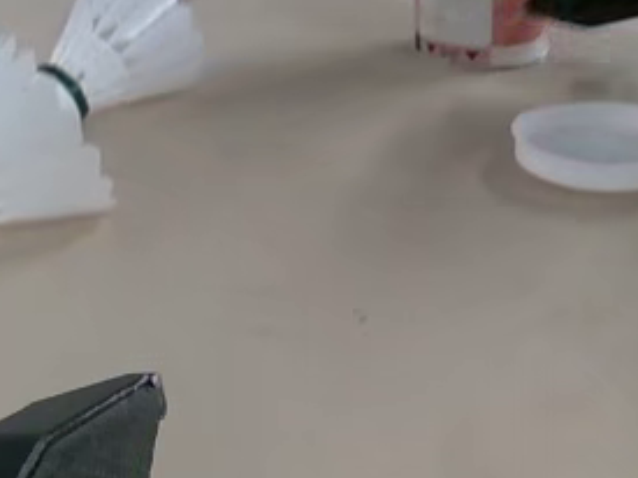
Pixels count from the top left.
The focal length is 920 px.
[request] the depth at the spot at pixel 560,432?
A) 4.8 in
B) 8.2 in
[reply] B)
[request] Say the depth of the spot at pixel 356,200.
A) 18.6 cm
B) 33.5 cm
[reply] B)
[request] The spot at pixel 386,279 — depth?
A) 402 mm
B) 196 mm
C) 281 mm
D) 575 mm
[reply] C)
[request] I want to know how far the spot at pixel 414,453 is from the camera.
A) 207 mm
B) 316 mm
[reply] A)
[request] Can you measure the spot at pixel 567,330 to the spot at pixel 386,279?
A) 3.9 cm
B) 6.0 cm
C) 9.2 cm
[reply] B)
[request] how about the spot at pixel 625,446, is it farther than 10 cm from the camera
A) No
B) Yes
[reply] B)
